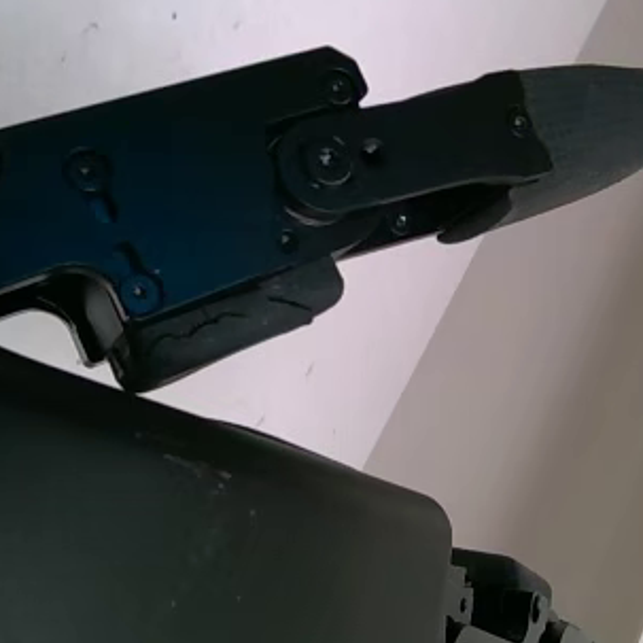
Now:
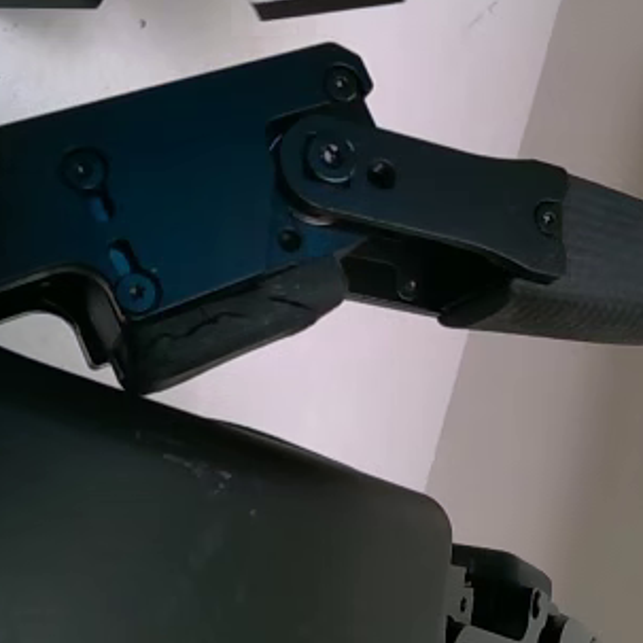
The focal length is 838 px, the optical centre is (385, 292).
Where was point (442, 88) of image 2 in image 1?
[481, 27]
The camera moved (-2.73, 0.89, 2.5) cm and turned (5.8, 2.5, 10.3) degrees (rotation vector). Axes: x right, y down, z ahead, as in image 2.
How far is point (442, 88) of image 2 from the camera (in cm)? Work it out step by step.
In image 1: (481, 27)
Lens distortion: small
Corrected for the turn = (481, 27) rotated by (-5.8, -2.5, -10.3) degrees = (402, 109)
Disparity in x = 402 - 442 = -40 px
Pixels from centre = 402 - 385 = 17 px
Depth = (focal length * move right - pixels from centre * move ahead) / disparity = (838 * (-2.73) - 17 * 2.5) / (-40) = (-2287.74 - 42.5) / (-40) = -2330.24 / (-40) = 58.3 cm
